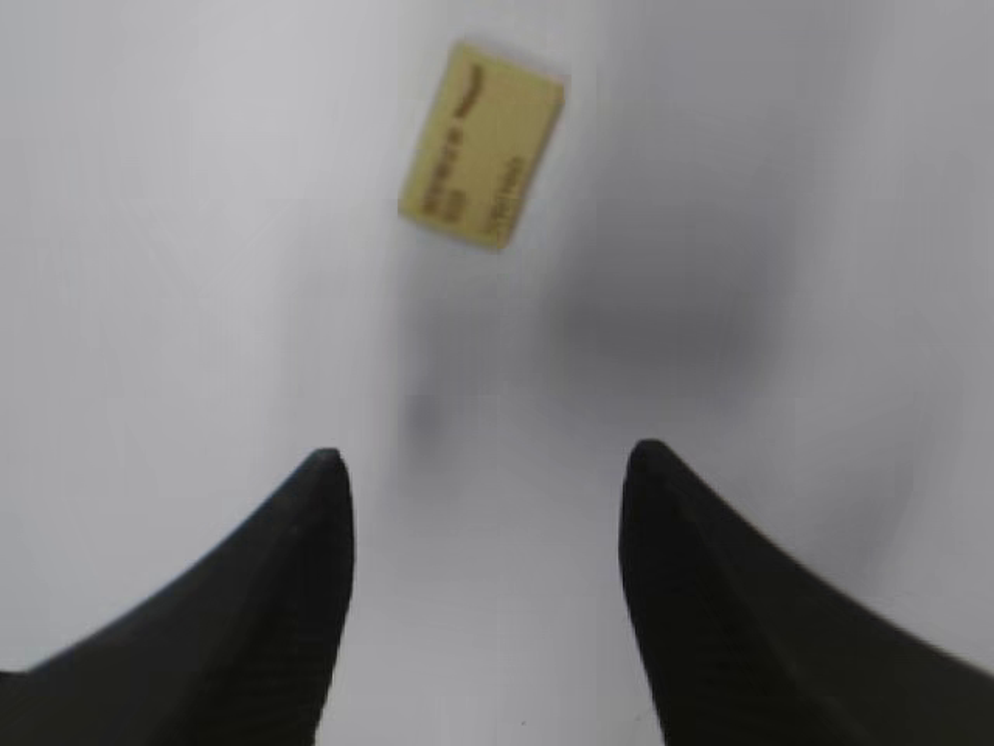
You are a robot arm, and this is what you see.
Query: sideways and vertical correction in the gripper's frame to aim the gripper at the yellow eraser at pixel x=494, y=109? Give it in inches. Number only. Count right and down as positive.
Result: (0.1, -2.2)
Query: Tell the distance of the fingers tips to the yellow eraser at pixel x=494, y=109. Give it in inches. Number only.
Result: 2.7
